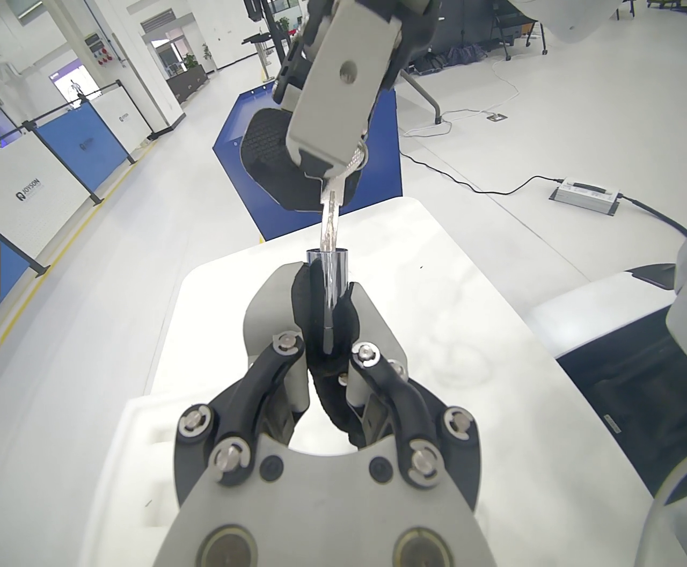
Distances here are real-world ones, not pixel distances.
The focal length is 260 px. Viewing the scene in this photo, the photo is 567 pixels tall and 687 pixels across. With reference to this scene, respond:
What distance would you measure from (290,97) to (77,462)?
5.459 feet

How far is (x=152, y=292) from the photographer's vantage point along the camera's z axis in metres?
1.692

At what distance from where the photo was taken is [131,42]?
397.5 centimetres

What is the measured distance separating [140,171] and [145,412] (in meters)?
4.747

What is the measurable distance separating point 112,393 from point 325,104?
5.538 ft

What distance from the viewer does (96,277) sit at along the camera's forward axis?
205.1 cm

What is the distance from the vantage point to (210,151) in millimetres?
3370

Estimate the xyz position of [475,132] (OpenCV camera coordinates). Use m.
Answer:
(1.142, -1.215, 1.933)

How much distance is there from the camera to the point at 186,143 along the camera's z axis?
4.016m

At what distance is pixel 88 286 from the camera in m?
1.987

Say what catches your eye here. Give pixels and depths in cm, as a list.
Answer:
- key blade (327, 225): 11.1 cm
- lock (333, 267): 11.0 cm

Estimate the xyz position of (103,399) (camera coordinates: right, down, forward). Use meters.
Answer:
(-1.135, 0.557, 1.226)

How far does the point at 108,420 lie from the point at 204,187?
7.370ft

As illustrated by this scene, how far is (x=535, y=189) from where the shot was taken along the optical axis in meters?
1.379

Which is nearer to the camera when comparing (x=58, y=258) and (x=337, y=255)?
(x=337, y=255)

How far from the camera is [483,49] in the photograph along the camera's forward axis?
122.47 inches

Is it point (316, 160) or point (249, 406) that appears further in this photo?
point (316, 160)

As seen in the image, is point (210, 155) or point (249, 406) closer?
point (249, 406)
